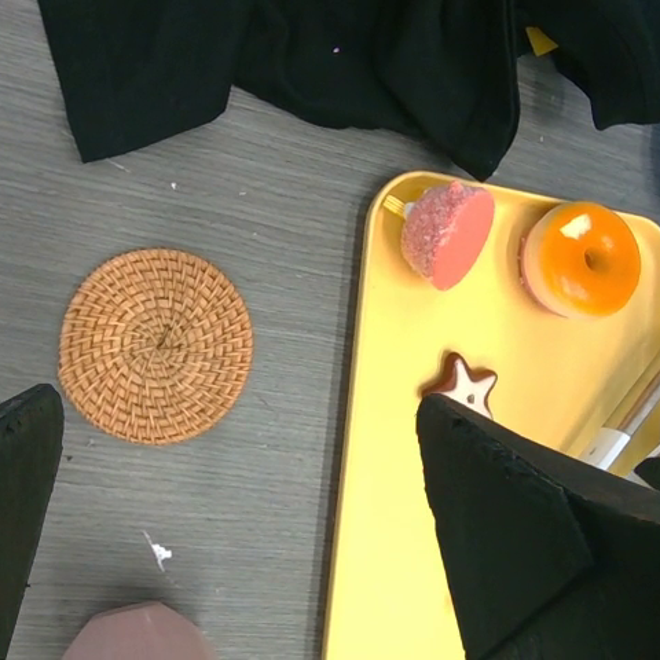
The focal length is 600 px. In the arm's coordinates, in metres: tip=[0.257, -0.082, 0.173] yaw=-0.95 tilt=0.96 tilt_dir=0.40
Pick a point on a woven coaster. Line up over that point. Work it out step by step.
Woven coaster: pixel (154, 336)
Going straight down, the gripper lands at: (149, 385)
Offset right in the picture ≈ 0.002 m
Offset up in the picture ≈ 0.025 m
Picture right, in the arm's axes = (cos(yaw), sin(yaw)) = (cos(-0.95), sin(-0.95)) = (0.582, -0.813)
Picture up, in the arm's axes = (-sin(yaw), cos(yaw)) = (0.813, 0.582)
Move = offset right × picture right + offset up × picture up = 0.002 × (0.582, -0.813) + 0.025 × (0.813, 0.582) = (0.021, 0.013) m
Target = tip + move = (0.257, -0.082) + (0.021, 0.013) = (0.278, -0.069) m
Distance to move = √(0.021² + 0.013²) = 0.025 m
Lined up before the move (within 0.02 m)? 0.025 ≥ 0.02, so no
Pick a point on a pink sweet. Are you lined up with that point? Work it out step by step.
Pink sweet: pixel (450, 216)
Going straight down, the gripper lands at: (149, 385)
Offset right in the picture ≈ 0.142 m
Offset up in the picture ≈ 0.084 m
Picture right, in the arm's axes = (cos(yaw), sin(yaw)) = (cos(-0.95), sin(-0.95)) = (0.582, -0.813)
Picture up, in the arm's axes = (-sin(yaw), cos(yaw)) = (0.813, 0.582)
Move = offset right × picture right + offset up × picture up = 0.142 × (0.582, -0.813) + 0.084 × (0.813, 0.582) = (0.151, -0.067) m
Target = tip + move = (0.257, -0.082) + (0.151, -0.067) = (0.408, -0.149) m
Distance to move = √(0.151² + (-0.067)²) = 0.165 m
Lined up (within 0.02 m)? 0.165 ≥ 0.02, so no
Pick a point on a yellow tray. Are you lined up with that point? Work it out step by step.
Yellow tray: pixel (568, 365)
Going straight down, the gripper lands at: (149, 385)
Offset right in the picture ≈ 0.260 m
Offset up in the picture ≈ 0.011 m
Picture right, in the arm's axes = (cos(yaw), sin(yaw)) = (cos(-0.95), sin(-0.95)) = (0.582, -0.813)
Picture up, in the arm's axes = (-sin(yaw), cos(yaw)) = (0.813, 0.582)
Move = offset right × picture right + offset up × picture up = 0.260 × (0.582, -0.813) + 0.011 × (0.813, 0.582) = (0.160, -0.205) m
Target = tip + move = (0.257, -0.082) + (0.160, -0.205) = (0.417, -0.287) m
Distance to move = √(0.160² + (-0.205)²) = 0.260 m
Lined up (within 0.02 m)? 0.260 ≥ 0.02, so no
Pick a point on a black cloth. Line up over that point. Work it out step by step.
Black cloth: pixel (402, 65)
Going straight down, the gripper lands at: (149, 385)
Offset right in the picture ≈ 0.120 m
Offset up in the picture ≈ 0.163 m
Picture right, in the arm's axes = (cos(yaw), sin(yaw)) = (cos(-0.95), sin(-0.95)) = (0.582, -0.813)
Picture up, in the arm's axes = (-sin(yaw), cos(yaw)) = (0.813, 0.582)
Move = offset right × picture right + offset up × picture up = 0.120 × (0.582, -0.813) + 0.163 × (0.813, 0.582) = (0.202, -0.003) m
Target = tip + move = (0.257, -0.082) + (0.202, -0.003) = (0.459, -0.085) m
Distance to move = √(0.202² + (-0.003)²) = 0.202 m
Lined up before the move (within 0.02 m)? 0.202 ≥ 0.02, so no
